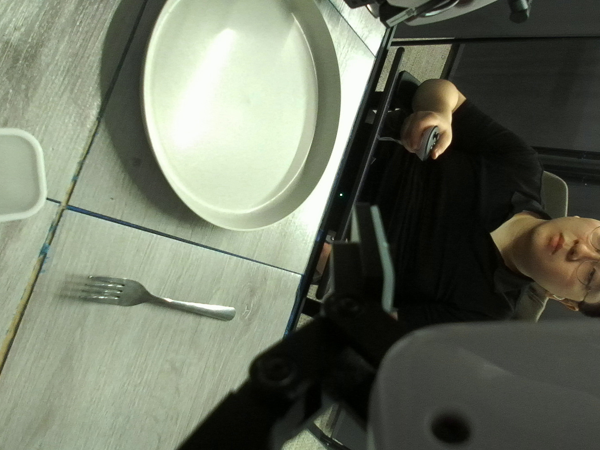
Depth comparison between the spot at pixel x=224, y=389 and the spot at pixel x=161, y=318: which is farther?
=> spot at pixel x=224, y=389
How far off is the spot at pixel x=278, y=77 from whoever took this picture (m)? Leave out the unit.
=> 0.480
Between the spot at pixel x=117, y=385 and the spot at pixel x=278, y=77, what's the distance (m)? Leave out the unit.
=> 0.340
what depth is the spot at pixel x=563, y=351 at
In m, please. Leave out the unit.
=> 0.073
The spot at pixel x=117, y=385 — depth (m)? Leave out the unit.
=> 0.412
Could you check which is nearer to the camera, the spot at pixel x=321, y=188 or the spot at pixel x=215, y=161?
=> spot at pixel x=215, y=161
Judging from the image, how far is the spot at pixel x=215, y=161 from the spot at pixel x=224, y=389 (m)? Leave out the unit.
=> 0.259
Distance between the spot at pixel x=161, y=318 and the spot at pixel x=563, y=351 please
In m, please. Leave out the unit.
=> 0.405
